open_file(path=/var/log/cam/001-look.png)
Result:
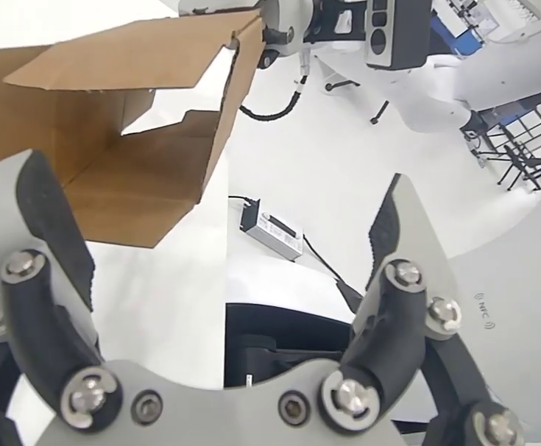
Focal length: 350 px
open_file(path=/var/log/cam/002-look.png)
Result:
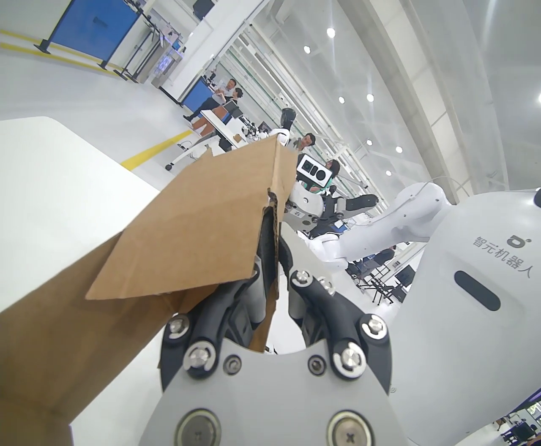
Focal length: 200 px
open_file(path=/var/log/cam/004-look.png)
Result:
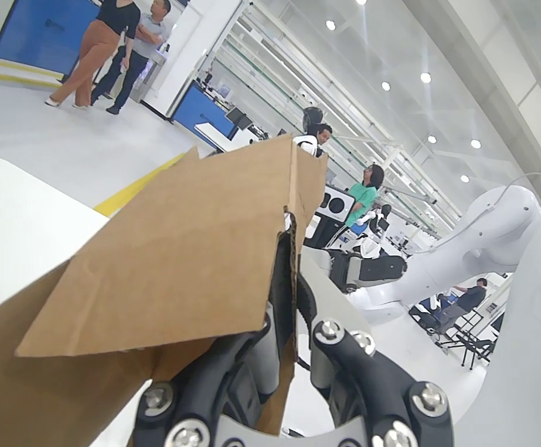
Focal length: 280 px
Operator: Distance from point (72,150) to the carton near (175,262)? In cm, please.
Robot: 279.6 cm
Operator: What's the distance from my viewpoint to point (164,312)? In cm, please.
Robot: 7.7 cm
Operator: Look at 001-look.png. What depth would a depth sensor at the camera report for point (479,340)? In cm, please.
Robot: 41.5 cm
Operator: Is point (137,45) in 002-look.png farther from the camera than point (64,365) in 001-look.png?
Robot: yes
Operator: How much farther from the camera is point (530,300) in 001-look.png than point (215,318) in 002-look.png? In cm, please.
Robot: 30.4 cm
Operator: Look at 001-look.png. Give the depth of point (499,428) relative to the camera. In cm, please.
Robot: 7.5 cm
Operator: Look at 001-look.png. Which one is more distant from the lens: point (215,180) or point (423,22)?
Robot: point (215,180)
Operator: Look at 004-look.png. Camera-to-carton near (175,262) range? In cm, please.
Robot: 9.1 cm
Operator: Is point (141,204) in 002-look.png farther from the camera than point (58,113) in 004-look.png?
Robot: no
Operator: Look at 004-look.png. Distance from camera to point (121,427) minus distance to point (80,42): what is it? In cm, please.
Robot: -310.0 cm
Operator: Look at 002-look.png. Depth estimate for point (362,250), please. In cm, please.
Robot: 52.1 cm
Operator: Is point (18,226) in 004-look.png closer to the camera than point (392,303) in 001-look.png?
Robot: no
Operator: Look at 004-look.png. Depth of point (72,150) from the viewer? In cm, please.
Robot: 234.8 cm
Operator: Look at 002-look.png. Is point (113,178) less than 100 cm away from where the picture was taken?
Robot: yes
